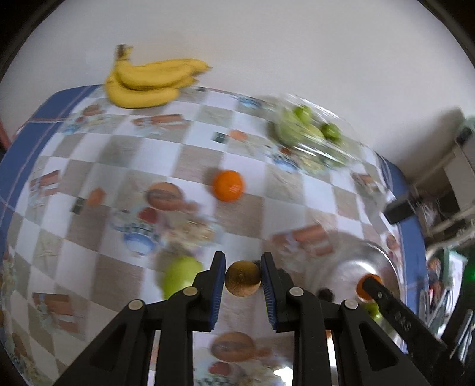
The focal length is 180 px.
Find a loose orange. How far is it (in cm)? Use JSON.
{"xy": [229, 186], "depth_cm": 21.4}
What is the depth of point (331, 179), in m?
0.311
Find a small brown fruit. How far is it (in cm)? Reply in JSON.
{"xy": [242, 282], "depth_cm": 11.3}
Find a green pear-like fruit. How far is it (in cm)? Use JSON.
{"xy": [178, 276], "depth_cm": 15.7}
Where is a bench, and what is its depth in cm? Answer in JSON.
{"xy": [98, 226], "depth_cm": 18.1}
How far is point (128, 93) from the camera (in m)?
0.249
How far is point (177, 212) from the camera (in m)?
0.217
